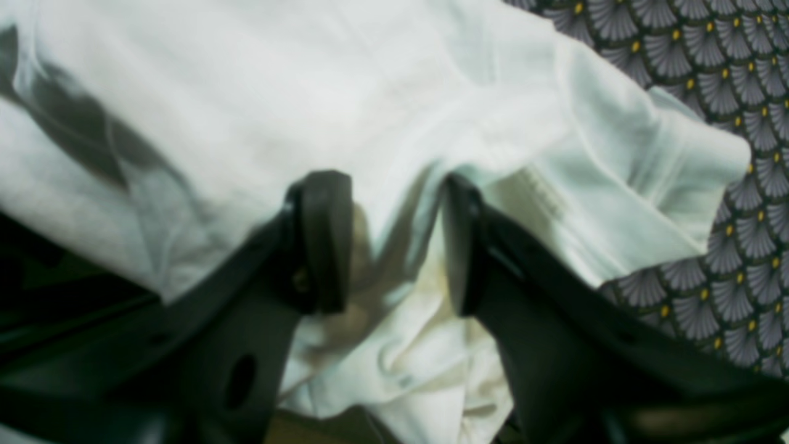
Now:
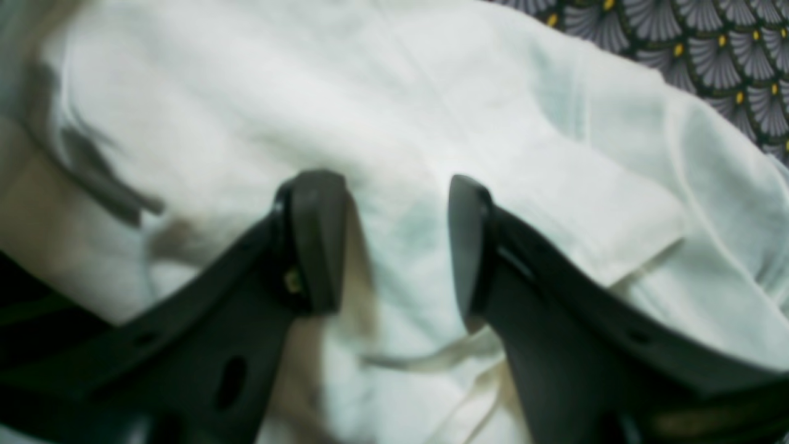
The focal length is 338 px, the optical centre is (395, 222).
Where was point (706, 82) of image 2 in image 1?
[606, 39]
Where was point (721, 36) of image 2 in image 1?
out of view
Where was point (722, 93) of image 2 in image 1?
[620, 48]
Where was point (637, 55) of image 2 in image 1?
[547, 16]
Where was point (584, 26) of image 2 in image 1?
out of view
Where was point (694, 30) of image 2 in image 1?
out of view
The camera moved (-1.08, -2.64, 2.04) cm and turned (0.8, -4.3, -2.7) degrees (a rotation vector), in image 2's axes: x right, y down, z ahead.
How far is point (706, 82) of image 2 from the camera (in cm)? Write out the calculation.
Match in image 1: (606, 39)
Lens distortion: small
Without the rotation = (606, 39) rotated by (-0.8, 4.3, 2.7) degrees = (650, 47)
Disparity in x = 650 − 706 = -56 px
Pixels from centre = 650 − 395 = 255 px
Depth = (focal length × move right − pixels from centre × move ahead) ÷ disparity = (338 × (-1.08) − 255 × 2.04) ÷ (-56) = (-365.04 − 520.2) ÷ (-56) = -885.24 ÷ (-56) = 15.8 cm
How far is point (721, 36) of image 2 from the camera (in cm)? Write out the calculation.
Match in image 1: out of view, so can't triangulate
Depth by eye ≈ 15.2 cm
